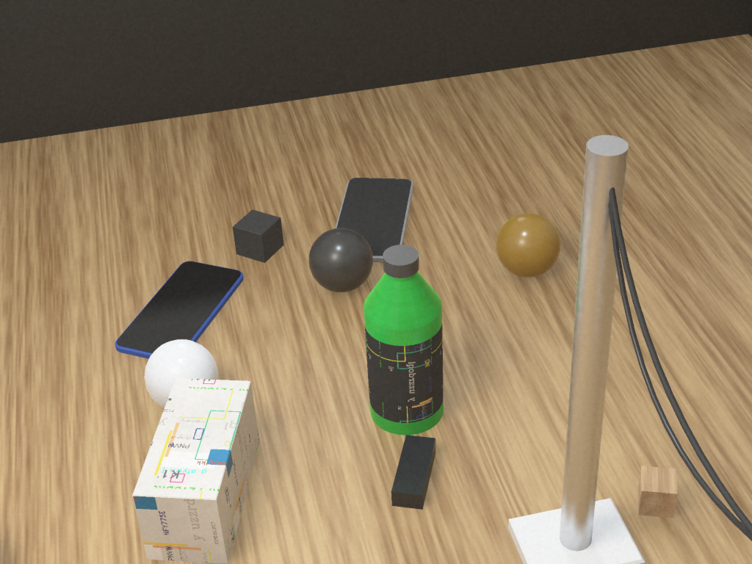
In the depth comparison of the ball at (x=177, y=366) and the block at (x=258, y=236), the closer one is the ball.
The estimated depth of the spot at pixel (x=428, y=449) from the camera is 103.2 cm.
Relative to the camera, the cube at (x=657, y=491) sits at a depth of 96.6 cm.
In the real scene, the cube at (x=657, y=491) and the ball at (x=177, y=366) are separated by 42.8 cm, point to point.
